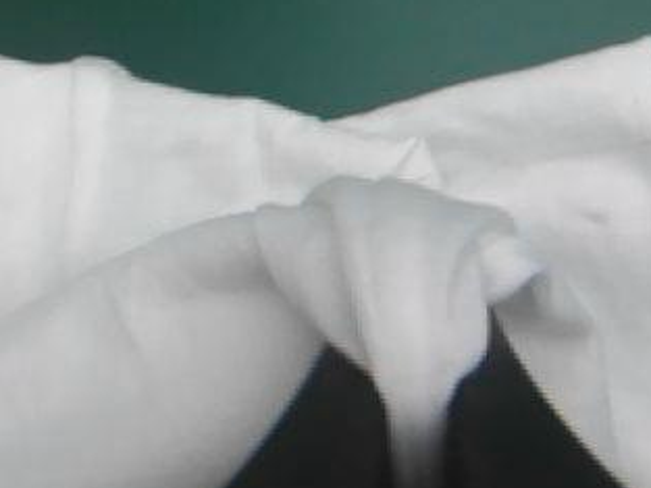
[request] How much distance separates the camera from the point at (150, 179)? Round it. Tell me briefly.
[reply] 20 cm from the camera.
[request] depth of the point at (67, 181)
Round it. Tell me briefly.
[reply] 20 cm from the camera.
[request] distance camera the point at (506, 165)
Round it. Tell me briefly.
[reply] The point at (506, 165) sits about 20 cm away.
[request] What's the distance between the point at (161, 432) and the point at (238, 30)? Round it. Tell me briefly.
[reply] Close to 8 cm.
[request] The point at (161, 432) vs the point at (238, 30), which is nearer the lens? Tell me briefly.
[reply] The point at (161, 432) sits closer.
